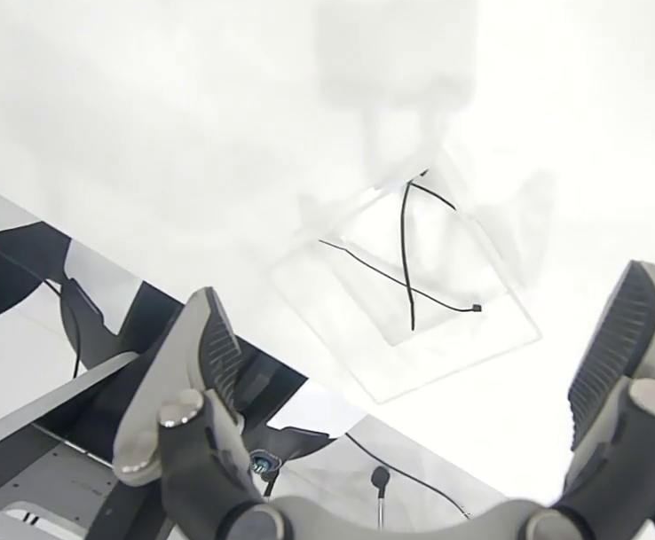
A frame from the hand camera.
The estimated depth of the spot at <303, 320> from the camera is 9.8 inches.
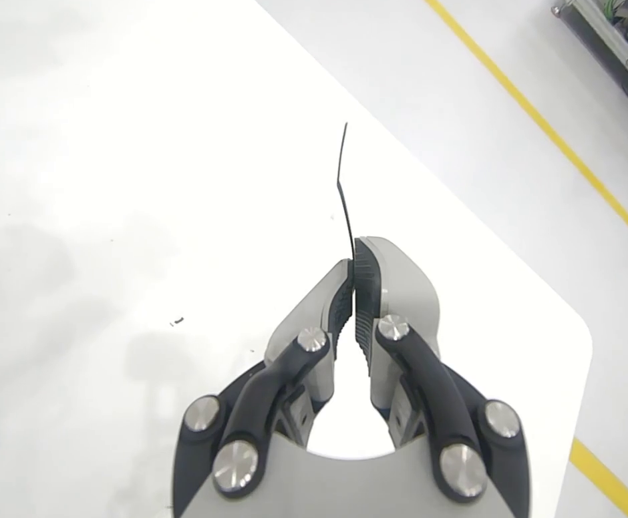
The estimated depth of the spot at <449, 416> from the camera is 2.5 inches.
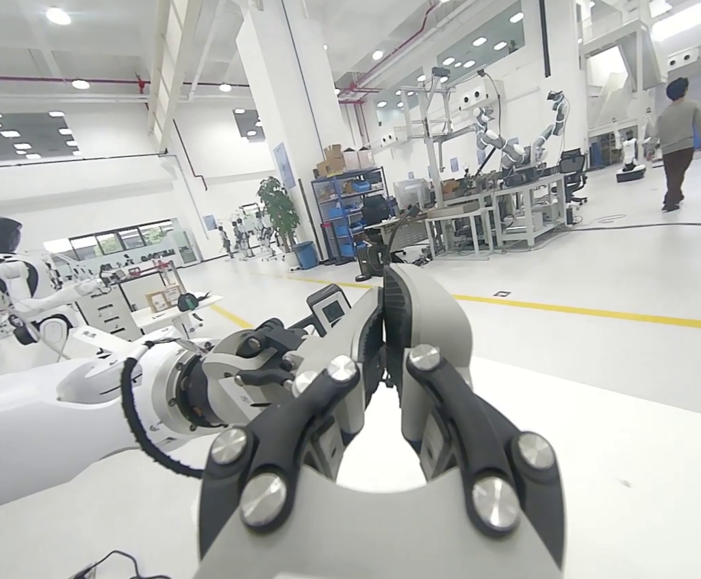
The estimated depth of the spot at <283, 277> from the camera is 214.4 inches.
